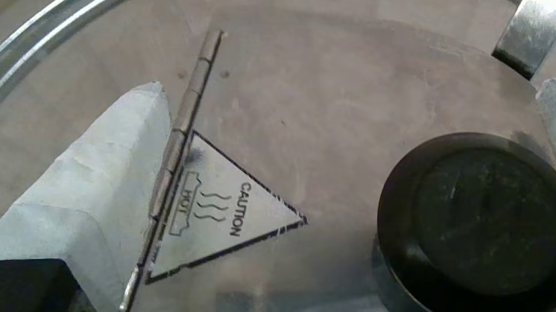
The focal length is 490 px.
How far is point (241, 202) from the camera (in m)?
0.14
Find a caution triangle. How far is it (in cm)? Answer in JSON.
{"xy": [230, 214], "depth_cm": 13.4}
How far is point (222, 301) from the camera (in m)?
0.12
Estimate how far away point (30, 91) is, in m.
0.15
